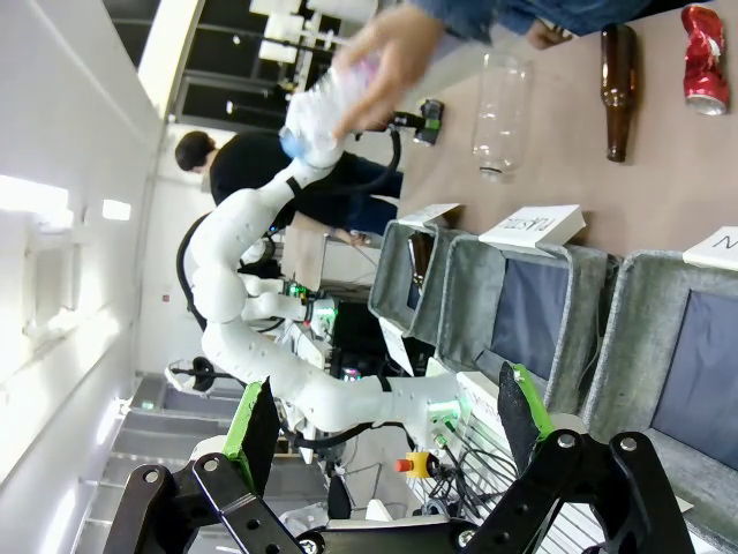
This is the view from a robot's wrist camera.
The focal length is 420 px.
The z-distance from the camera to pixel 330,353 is 2.06 m.
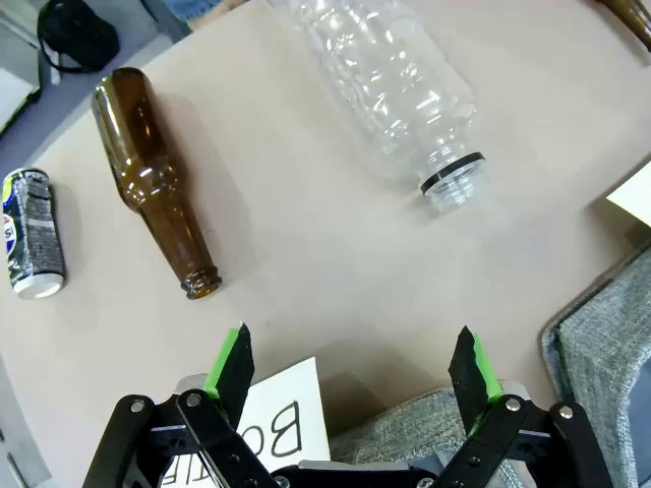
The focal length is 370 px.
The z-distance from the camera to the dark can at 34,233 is 0.25 m.
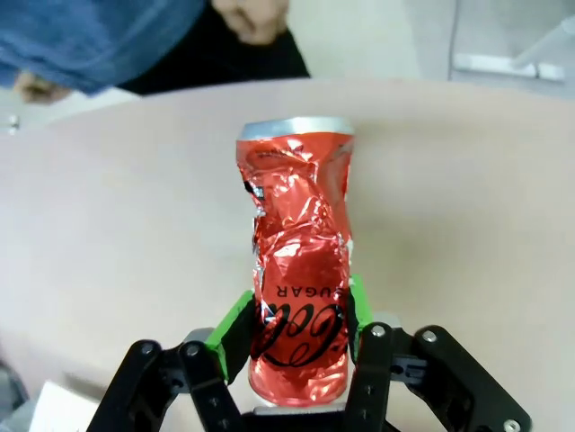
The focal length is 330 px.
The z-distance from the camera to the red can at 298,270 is 0.13 m.
